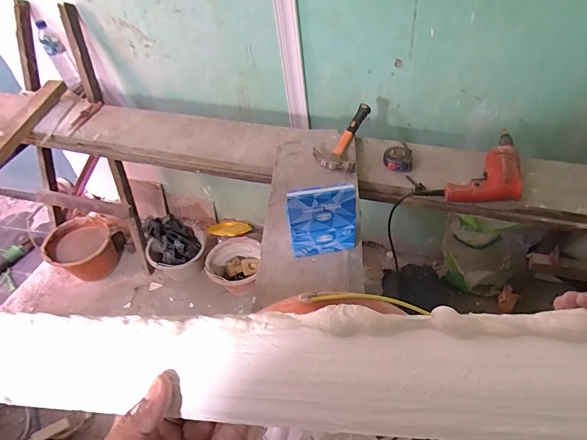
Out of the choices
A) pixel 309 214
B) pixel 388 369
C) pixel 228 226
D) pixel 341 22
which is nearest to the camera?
pixel 388 369

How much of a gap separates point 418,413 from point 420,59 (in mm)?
1148

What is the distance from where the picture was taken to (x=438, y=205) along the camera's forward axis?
937 mm

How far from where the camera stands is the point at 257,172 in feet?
3.575

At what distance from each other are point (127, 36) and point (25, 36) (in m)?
0.436

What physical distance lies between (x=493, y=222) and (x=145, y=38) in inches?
54.03

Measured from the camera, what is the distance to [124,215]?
1684 millimetres

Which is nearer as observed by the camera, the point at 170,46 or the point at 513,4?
the point at 513,4

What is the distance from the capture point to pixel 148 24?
1337 mm

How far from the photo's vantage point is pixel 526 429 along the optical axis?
0.198 meters

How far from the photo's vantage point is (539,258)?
1.321 meters

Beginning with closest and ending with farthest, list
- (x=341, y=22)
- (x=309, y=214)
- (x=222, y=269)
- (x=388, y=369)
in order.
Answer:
1. (x=388, y=369)
2. (x=309, y=214)
3. (x=341, y=22)
4. (x=222, y=269)

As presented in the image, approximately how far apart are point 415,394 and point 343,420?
0.160ft

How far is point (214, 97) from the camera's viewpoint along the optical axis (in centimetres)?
150.8

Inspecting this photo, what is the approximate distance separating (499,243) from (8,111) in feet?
5.813

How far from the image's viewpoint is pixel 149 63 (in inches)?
58.49

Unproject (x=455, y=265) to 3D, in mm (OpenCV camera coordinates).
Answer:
(661, 187, 1524)

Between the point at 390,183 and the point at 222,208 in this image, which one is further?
the point at 222,208

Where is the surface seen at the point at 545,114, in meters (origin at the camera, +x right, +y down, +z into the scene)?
(0.766, -0.322, 1.121)

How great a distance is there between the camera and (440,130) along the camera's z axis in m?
1.277

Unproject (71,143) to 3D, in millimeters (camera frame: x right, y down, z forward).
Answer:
(-676, -235, 1250)

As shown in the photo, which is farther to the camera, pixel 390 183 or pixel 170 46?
pixel 170 46

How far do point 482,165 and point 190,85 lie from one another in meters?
1.094
